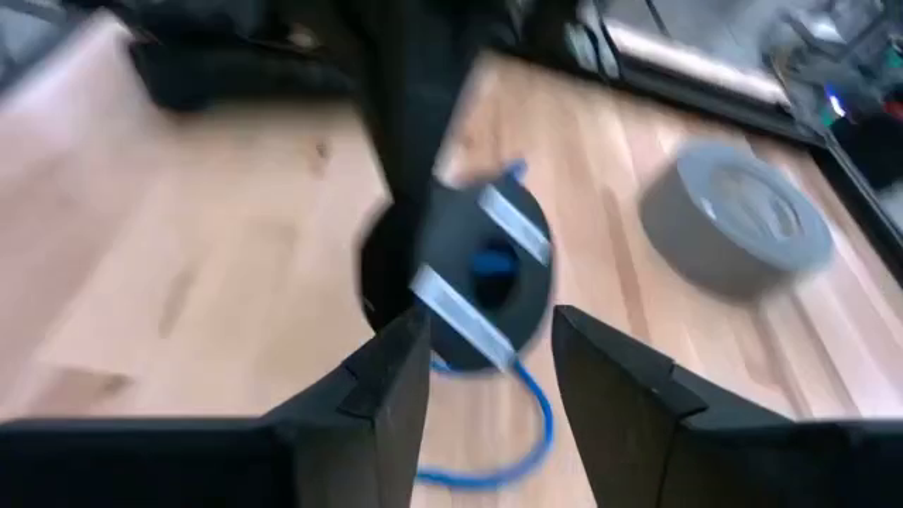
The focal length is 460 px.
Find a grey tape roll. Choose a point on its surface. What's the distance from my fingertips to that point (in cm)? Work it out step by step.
Where the fingertips would meet: pixel (494, 330), depth ≈ 10.9 cm
Grey tape roll: pixel (738, 232), depth ≈ 31.8 cm
Ahead = object depth - fingertip depth = 31.8 - 10.9 = 20.9 cm
Right of the fingertips ≈ 19.2 cm
Down from the fingertips ≈ -3.3 cm
Straight-line distance = sqrt(ahead^2 + right^2 + down^2) = sqrt(20.9^2 + 19.2^2 + (-3.3)^2) = 28.6 cm
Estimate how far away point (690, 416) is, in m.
0.059
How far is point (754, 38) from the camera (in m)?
3.276
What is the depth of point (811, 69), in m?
3.093
